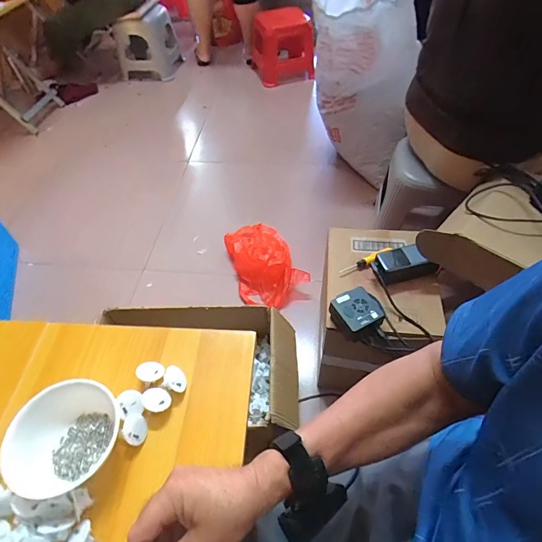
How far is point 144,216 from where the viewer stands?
234.0cm

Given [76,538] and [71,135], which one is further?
[71,135]

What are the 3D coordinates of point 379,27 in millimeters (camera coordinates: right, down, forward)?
(280, -630, 953)

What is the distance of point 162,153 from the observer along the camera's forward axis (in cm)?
204.2

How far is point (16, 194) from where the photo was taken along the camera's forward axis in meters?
2.02

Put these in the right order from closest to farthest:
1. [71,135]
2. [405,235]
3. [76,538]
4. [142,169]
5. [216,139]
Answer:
[76,538], [405,235], [216,139], [71,135], [142,169]

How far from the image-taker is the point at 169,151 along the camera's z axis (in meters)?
2.05

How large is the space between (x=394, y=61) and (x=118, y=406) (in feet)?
3.71

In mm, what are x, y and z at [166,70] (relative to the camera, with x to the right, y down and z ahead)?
(-511, -981, 1804)

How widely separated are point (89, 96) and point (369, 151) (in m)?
1.32

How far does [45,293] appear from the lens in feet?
4.04

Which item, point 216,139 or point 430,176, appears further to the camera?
point 216,139

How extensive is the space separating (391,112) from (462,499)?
3.744ft

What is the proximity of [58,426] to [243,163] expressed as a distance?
1.29 meters

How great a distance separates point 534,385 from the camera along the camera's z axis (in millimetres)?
255

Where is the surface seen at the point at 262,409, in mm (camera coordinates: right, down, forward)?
(-21, 331, 881)

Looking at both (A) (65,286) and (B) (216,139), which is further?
(B) (216,139)

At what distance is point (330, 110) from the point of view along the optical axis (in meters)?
1.25

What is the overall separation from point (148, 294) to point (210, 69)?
50.05 inches

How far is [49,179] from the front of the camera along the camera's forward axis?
1.99 meters

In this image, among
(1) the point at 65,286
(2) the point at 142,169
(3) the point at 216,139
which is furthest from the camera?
(2) the point at 142,169

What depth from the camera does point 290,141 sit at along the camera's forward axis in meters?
1.41

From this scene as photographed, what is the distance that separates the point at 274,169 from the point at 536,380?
1352 mm
